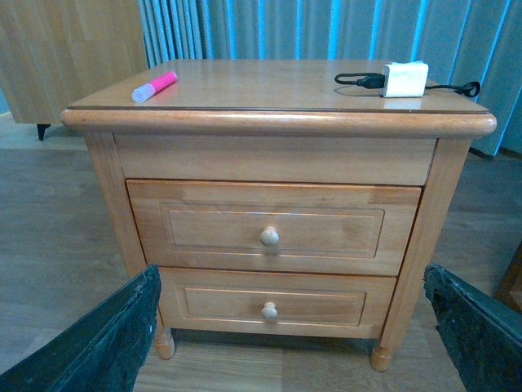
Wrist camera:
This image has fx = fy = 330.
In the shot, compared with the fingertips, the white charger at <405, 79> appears higher.
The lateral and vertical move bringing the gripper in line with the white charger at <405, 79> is 16 cm right and 0 cm up.
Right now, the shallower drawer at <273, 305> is 44 cm from the gripper tips.
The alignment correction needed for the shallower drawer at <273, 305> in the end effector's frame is 1 cm right and 33 cm down.
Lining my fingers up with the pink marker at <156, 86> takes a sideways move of 14 cm left.
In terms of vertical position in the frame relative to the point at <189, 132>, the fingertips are further down.
